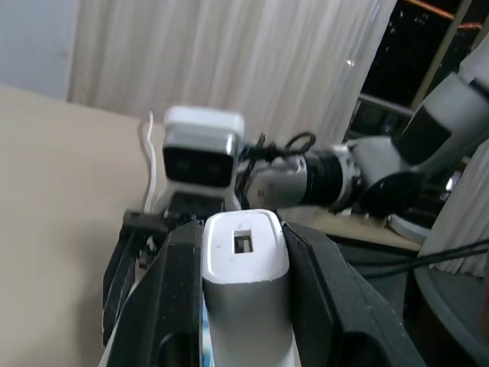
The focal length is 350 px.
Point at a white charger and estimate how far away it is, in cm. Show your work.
Location: (247, 312)
Edges: (208, 312), (289, 307)
Apparent size = sqrt((289 - 208)^2 + (312 - 307)^2) = 81 px
Physical size ≈ 2.0 cm
Distance = focal length * physical size / apparent size = 350 * 2.0 / 81 = 8.6 cm
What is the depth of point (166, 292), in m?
0.07
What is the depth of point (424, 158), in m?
0.32
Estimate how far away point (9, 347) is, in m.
0.17
